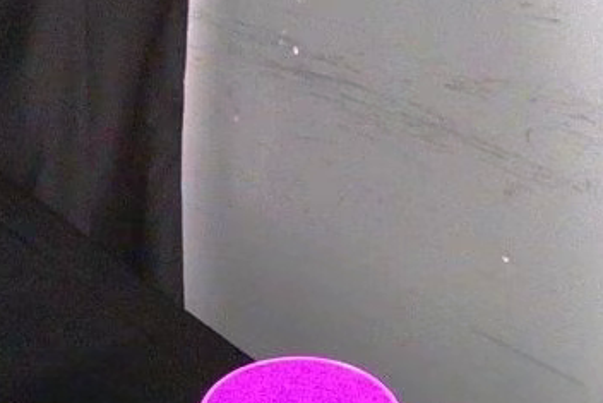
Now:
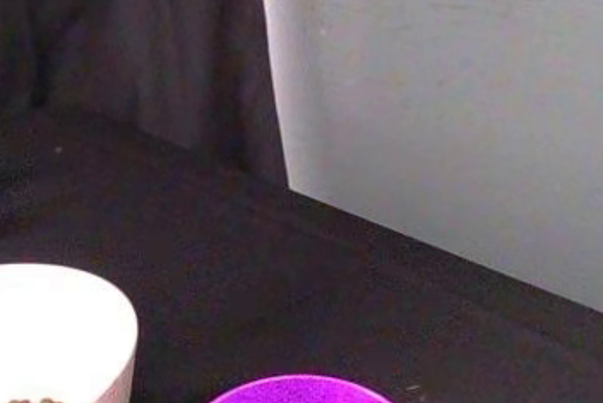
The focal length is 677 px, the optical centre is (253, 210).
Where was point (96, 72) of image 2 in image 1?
[1, 123]
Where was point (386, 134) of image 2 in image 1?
[283, 230]
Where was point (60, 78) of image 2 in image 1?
out of view
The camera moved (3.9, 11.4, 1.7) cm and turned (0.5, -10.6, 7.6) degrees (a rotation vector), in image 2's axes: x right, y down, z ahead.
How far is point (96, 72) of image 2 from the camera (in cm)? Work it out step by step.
Match in image 1: (1, 123)
Lens distortion: small
Without the rotation = (1, 123) rotated by (-0.5, 10.6, -7.6) degrees = (127, 158)
Disparity in y = 158 - 72 = 86 px
Pixels from centre = 158 - 210 = -52 px
Depth = (focal length * move down - pixels from centre * move ahead) / disparity = (677 * 11.4 - (-52) * 1.7) / 86 = (7717.8 - (-88.4)) / 86 = 7806.2 / 86 = 90.8 cm
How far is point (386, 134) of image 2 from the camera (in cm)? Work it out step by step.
Match in image 1: (283, 230)
Lens distortion: small
Without the rotation = (283, 230) rotated by (-0.5, 10.6, -7.6) degrees = (414, 224)
Disparity in y = 224 - 134 = 90 px
Pixels from centre = 224 - 210 = 14 px
Depth = (focal length * move down - pixels from centre * move ahead) / disparity = (677 * 11.4 - 14 * 1.7) / 90 = (7717.8 - 23.8) / 90 = 7694 / 90 = 85.5 cm
